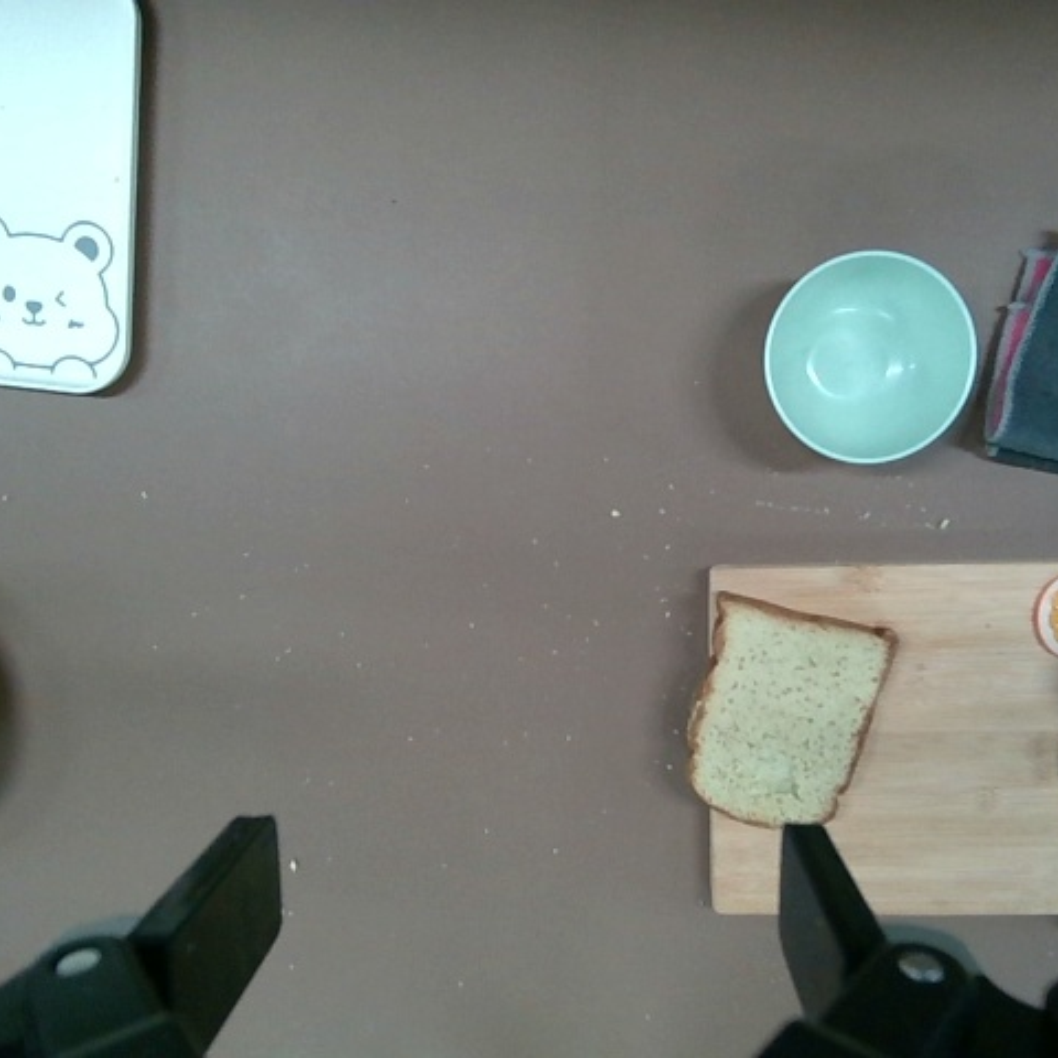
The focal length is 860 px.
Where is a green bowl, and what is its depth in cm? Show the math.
Position in the image: (869, 342)
Edges: (765, 357), (977, 357)
Apparent span = 977 - 765 = 212 px
True span: about 11.7 cm
Distance = focal length * true span / apparent span = 860 * 11.7 / 212 = 47.5 cm
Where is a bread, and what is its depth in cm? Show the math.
Position in the image: (787, 699)
Edges: (760, 823), (808, 614)
Apparent span = sqrt((808 - 760)^2 + (823 - 614)^2) = 214 px
True span: about 13.9 cm
Distance = focal length * true span / apparent span = 860 * 13.9 / 214 = 55.9 cm
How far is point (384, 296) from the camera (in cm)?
54.7
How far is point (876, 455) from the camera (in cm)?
49.2
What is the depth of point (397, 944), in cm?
60.4
